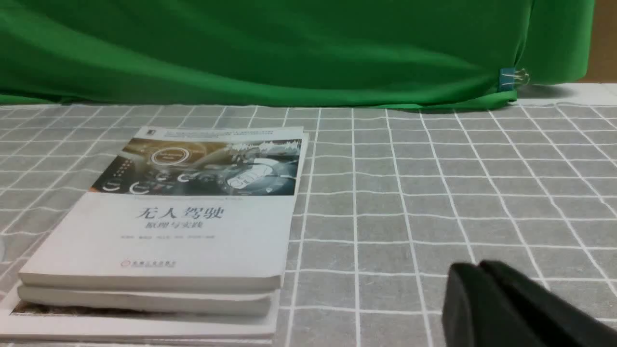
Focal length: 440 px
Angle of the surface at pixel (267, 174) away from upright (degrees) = 89
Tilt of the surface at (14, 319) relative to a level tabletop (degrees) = 1
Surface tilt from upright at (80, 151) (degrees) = 90
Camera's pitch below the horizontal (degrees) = 31
